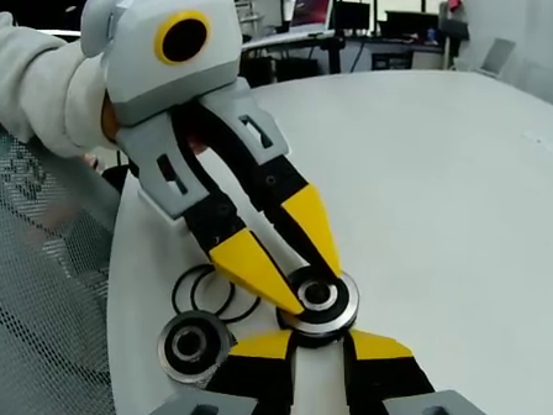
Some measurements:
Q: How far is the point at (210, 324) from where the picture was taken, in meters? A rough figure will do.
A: roughly 0.12 m
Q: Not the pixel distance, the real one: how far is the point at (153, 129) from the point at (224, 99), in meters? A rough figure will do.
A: roughly 0.04 m
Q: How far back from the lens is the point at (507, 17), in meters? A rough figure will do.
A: roughly 0.90 m
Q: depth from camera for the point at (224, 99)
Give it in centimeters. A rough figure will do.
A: roughly 14 cm
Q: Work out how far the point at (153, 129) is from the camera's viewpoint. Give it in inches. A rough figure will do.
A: roughly 5 in
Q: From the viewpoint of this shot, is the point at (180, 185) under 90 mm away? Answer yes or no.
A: no
